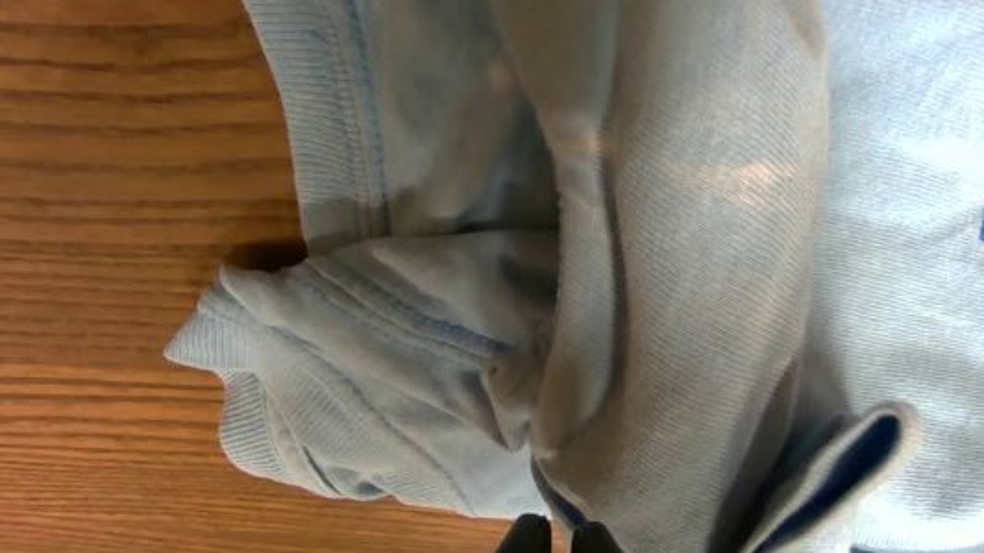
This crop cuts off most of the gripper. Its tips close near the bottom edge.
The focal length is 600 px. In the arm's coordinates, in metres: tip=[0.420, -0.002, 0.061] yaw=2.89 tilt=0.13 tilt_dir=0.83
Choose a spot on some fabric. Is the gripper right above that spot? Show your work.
Fabric: at (602, 309)
Spot straight below the gripper: (563, 488)
Gap right in the image ≈ 0.005 m
Gap up in the image ≈ 0.030 m
Image right, in the arm's axes = (cos(yaw), sin(yaw)) = (cos(2.89), sin(2.89)) = (-0.969, 0.249)
Image up, in the arm's axes = (-sin(yaw), cos(yaw)) = (-0.249, -0.969)
Move = gap right × image right + gap up × image up = 0.005 × (-0.969, 0.249) + 0.030 × (-0.249, -0.969) = (-0.012, -0.028) m
New position = tip + move = (0.420, -0.002) + (-0.012, -0.028) = (0.408, -0.030) m
Distance to move = √((-0.012)² + (-0.028)²) = 0.030 m
Lined up (within 0.02 m)? 0.030 ≥ 0.02, so no
